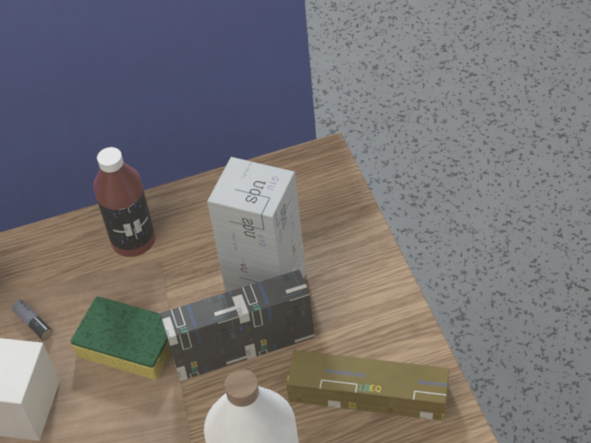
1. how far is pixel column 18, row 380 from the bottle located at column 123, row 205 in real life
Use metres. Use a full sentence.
Taking depth into account, the bottle located at column 123, row 205 and pixel column 18, row 380 are 0.26 m apart.
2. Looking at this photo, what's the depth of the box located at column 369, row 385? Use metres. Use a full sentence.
Relative to the camera, the box located at column 369, row 385 sits at a depth of 1.36 m.
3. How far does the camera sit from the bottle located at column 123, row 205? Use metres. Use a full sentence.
From the lens, the bottle located at column 123, row 205 is about 1.47 m away.
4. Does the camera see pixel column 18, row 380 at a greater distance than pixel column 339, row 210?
no
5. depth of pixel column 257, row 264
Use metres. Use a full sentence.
From where the picture was taken, pixel column 257, row 264 is about 1.41 m away.
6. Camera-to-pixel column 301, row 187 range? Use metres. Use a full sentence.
The distance from the camera to pixel column 301, row 187 is 1.61 m.
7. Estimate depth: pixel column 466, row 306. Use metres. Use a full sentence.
The camera depth at pixel column 466, row 306 is 2.39 m.
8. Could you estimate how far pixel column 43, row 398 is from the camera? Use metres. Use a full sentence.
Pixel column 43, row 398 appears at a camera distance of 1.39 m.
